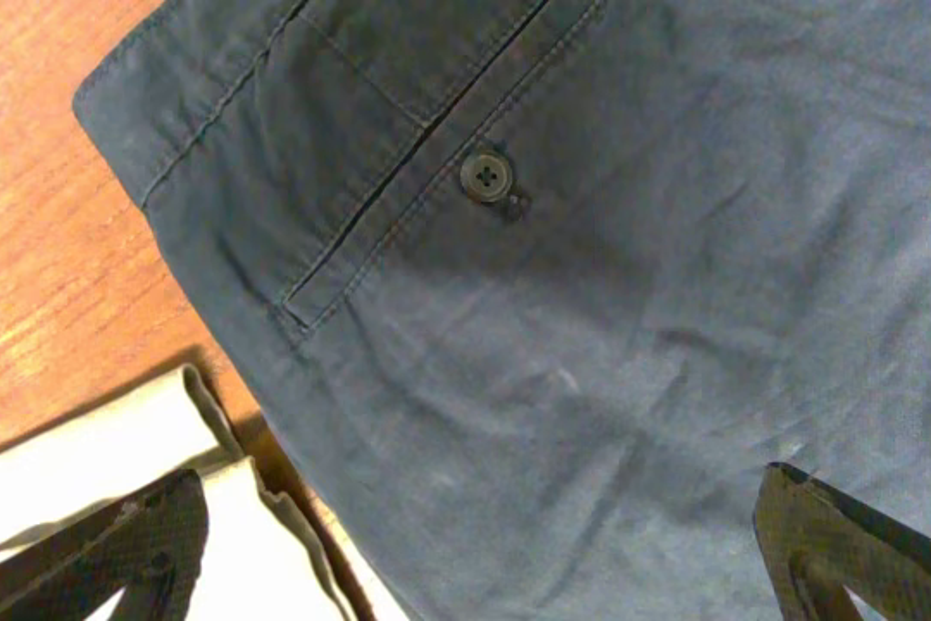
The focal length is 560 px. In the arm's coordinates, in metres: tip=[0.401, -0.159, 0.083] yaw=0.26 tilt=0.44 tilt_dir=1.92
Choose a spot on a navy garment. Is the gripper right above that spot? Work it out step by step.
Navy garment: at (540, 371)
Where the gripper would land: (487, 427)
Gap right in the image ≈ 0.016 m
Gap up in the image ≈ 0.017 m
Image right, in the arm's axes = (cos(yaw), sin(yaw)) = (cos(0.26), sin(0.26)) = (0.966, 0.257)
Image up, in the arm's axes = (-sin(yaw), cos(yaw)) = (-0.257, 0.966)
Move = gap right × image right + gap up × image up = 0.016 × (0.966, 0.257) + 0.017 × (-0.257, 0.966) = (0.011, 0.021) m
Goal = tip + move = (0.401, -0.159) + (0.011, 0.021) = (0.412, -0.138) m
Distance to move = √(0.011² + 0.021²) = 0.024 m
Lined up (within 0.02 m)? 0.024 ≥ 0.02, so no
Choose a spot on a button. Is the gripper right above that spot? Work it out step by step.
Button: at (487, 166)
Where the gripper would land: (487, 427)
Gap right in the image ≈ 0.000 m
Gap up in the image ≈ 0.078 m
Image right, in the arm's axes = (cos(yaw), sin(yaw)) = (cos(0.26), sin(0.26)) = (0.966, 0.257)
Image up, in the arm's axes = (-sin(yaw), cos(yaw)) = (-0.257, 0.966)
Move = gap right × image right + gap up × image up = 0.000 × (0.966, 0.257) + 0.078 × (-0.257, 0.966) = (-0.020, 0.075) m
Goal = tip + move = (0.401, -0.159) + (-0.020, 0.075) = (0.381, -0.084) m
Distance to move = √((-0.020)² + 0.075²) = 0.078 m
Lined up (within 0.02 m)? 0.078 ≥ 0.02, so no
